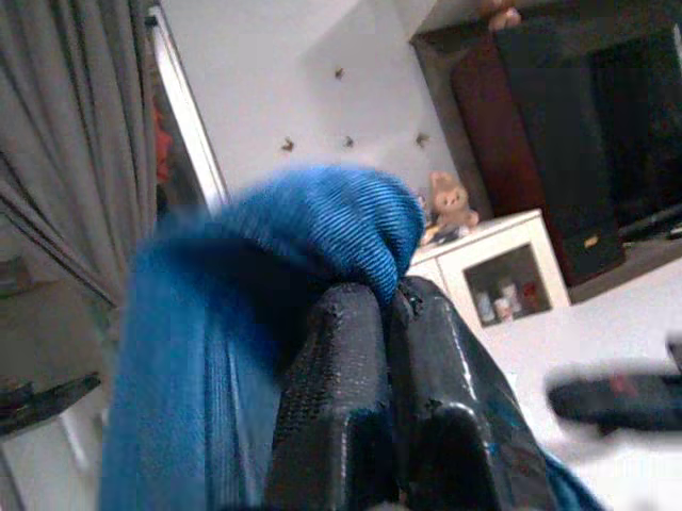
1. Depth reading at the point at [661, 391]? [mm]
244 mm
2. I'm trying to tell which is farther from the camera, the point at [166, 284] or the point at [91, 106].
the point at [91, 106]
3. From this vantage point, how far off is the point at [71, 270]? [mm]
1225 mm
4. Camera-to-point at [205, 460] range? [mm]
87 mm
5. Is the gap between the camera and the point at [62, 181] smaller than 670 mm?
no
